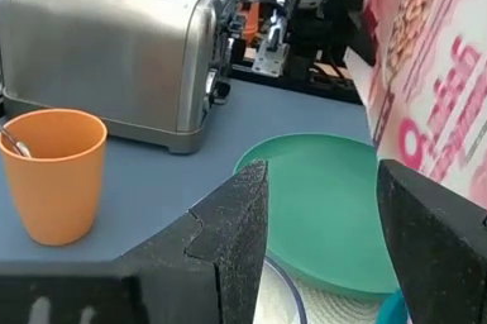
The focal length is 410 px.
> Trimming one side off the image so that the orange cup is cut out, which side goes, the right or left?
Left.
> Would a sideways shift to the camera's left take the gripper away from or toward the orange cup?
Toward.
